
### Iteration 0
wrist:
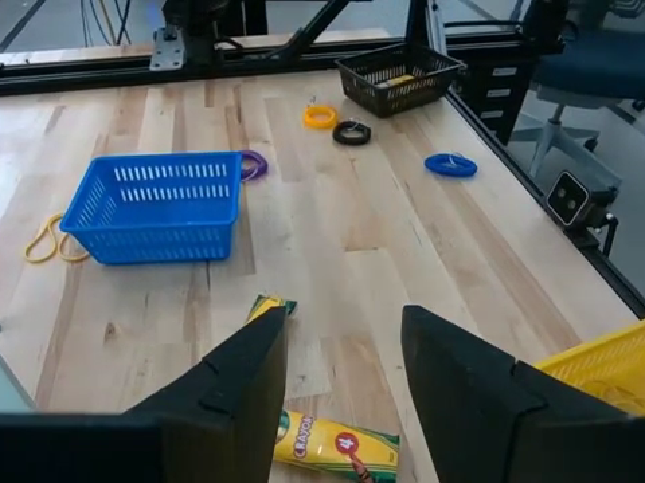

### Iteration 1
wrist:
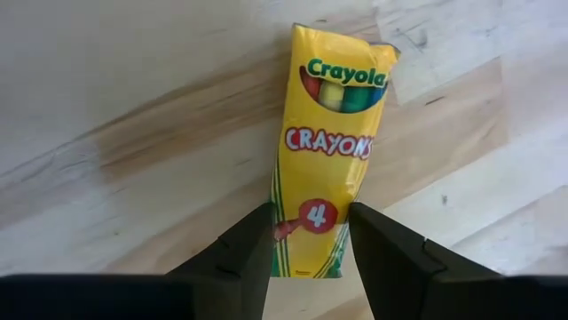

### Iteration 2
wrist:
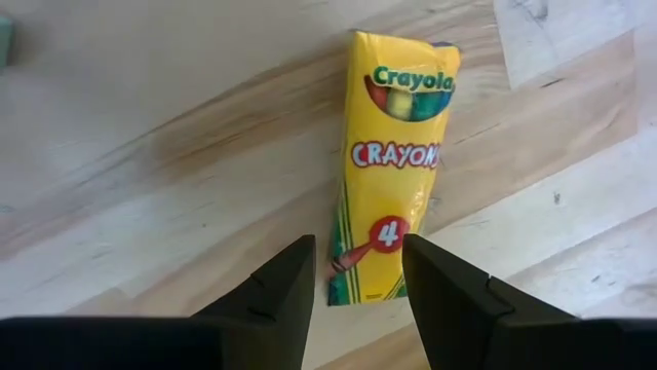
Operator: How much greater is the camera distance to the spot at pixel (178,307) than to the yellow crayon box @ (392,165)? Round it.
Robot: 3 cm
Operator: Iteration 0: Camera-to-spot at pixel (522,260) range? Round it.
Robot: 42 cm
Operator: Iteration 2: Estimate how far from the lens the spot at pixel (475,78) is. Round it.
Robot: 11 cm
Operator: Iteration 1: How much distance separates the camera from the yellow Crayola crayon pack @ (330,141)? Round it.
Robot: 9 cm
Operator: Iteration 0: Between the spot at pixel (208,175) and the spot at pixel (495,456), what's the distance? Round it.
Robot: 42 cm
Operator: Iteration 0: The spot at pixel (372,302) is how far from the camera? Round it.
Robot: 38 cm
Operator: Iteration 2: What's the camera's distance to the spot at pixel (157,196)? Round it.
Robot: 11 cm
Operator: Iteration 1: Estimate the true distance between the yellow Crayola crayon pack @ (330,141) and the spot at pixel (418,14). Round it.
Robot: 6 cm
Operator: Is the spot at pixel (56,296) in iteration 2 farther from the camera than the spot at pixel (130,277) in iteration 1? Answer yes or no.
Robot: Yes
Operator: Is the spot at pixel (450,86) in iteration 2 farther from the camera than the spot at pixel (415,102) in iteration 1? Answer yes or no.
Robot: No
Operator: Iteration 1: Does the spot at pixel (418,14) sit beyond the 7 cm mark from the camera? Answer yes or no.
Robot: Yes
